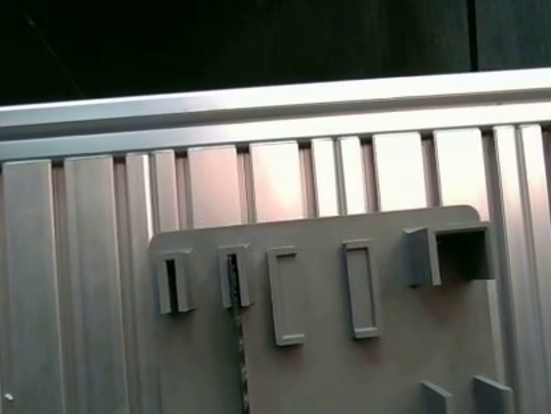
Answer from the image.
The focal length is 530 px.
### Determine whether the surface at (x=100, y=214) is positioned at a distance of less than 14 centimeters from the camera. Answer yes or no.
No

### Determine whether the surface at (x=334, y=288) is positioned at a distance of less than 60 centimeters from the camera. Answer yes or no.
Yes

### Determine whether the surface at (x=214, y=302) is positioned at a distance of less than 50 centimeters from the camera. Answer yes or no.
Yes

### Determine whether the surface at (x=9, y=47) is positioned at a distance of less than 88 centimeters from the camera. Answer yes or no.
No

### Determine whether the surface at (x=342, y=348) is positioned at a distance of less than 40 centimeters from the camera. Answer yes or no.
Yes

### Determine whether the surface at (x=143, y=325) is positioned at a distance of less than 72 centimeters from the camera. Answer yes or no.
Yes

